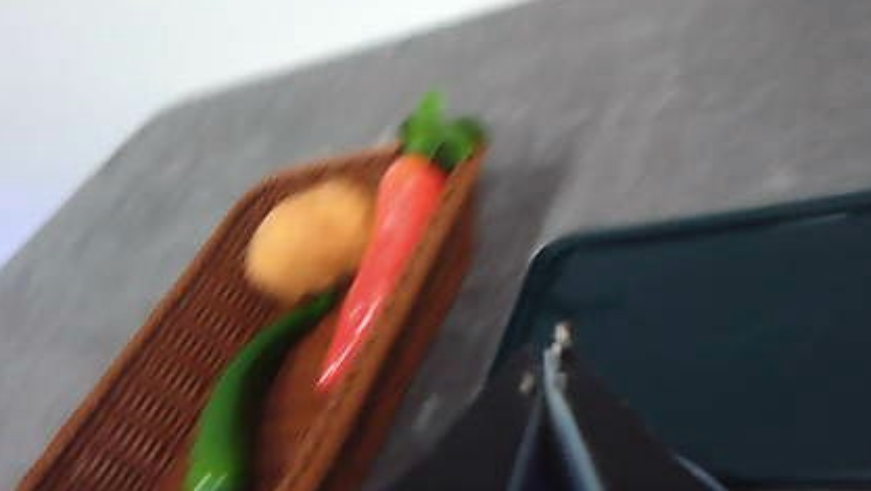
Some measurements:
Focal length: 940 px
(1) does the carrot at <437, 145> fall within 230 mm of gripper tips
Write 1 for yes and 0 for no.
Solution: 0
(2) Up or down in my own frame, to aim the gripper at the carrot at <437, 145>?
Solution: down
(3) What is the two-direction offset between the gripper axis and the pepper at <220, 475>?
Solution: left by 155 mm; down by 218 mm
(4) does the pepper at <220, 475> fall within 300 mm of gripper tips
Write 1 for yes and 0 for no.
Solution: 0
